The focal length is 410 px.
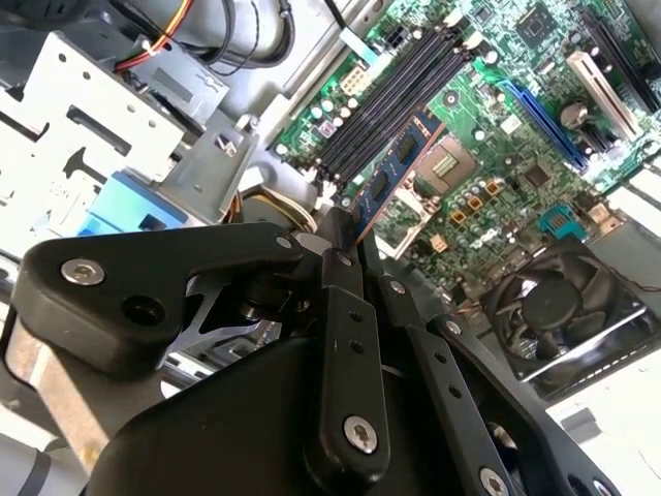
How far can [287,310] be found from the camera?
10.8 cm

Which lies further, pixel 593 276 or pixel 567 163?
pixel 567 163

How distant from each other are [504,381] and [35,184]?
217mm

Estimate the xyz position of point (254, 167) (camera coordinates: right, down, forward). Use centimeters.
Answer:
(-5.9, -6.3, 32.3)

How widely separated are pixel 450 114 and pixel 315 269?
0.840 ft

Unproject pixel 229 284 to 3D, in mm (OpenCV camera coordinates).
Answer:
(-24, 9, 100)

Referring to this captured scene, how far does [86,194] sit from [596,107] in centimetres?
36.0

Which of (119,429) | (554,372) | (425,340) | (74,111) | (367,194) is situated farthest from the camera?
(554,372)

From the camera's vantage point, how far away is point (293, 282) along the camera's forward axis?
0.354 feet

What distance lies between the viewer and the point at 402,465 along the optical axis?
0.068m

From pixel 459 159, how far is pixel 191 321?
29.6cm

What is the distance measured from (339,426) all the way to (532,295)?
0.981ft

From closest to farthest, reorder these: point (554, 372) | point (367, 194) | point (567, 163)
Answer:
point (367, 194) → point (554, 372) → point (567, 163)

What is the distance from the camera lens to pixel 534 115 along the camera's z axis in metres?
0.315

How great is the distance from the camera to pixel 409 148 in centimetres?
12.6

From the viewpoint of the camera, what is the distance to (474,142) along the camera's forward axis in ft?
1.093

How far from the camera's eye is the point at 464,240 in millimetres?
374

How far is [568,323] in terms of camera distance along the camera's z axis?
0.281 meters

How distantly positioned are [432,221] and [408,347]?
29.4 centimetres

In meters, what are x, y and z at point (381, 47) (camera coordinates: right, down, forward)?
(0.038, -0.144, 0.292)

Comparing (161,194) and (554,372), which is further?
(554,372)

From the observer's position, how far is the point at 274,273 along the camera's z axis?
0.105 metres
